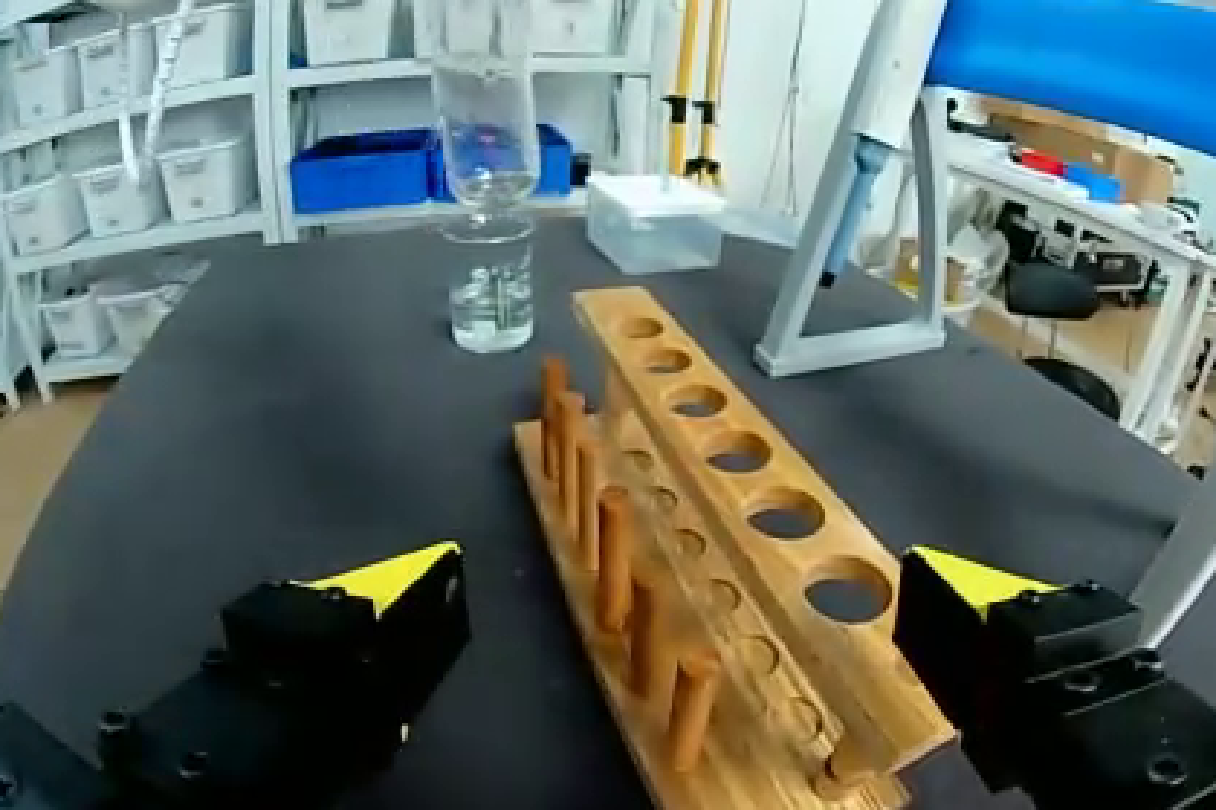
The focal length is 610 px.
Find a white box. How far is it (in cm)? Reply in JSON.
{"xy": [655, 215], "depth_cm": 54.2}
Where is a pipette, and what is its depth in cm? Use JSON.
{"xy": [875, 102], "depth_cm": 30.3}
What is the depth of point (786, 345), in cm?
40.0
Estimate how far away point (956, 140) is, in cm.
200.7
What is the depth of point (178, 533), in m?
0.210
